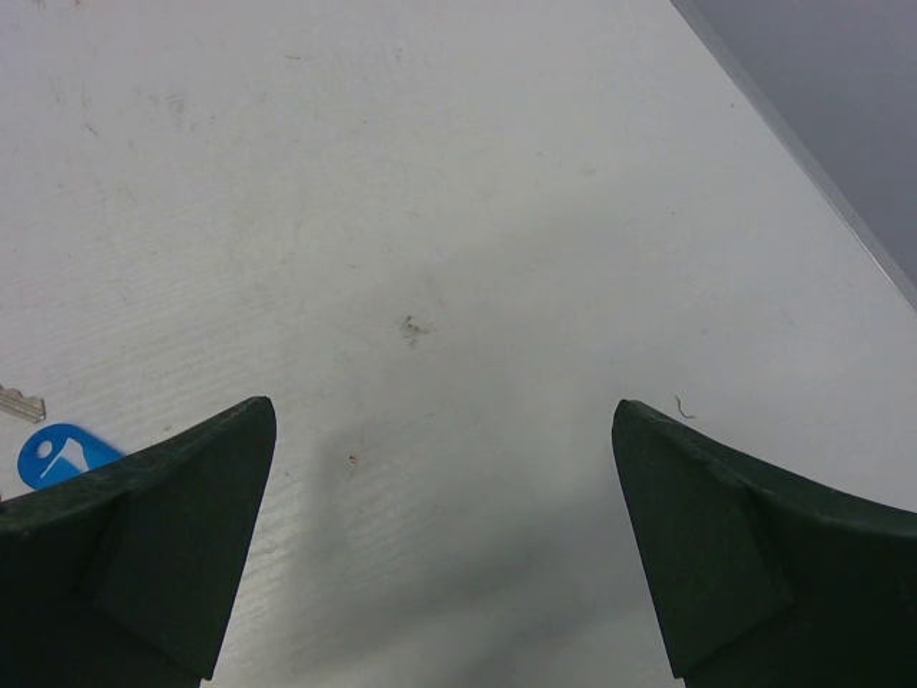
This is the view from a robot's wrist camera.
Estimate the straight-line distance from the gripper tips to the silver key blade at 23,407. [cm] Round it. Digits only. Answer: 15
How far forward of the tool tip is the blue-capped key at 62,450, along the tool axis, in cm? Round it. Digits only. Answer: 1
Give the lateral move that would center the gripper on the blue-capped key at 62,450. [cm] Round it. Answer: left 13
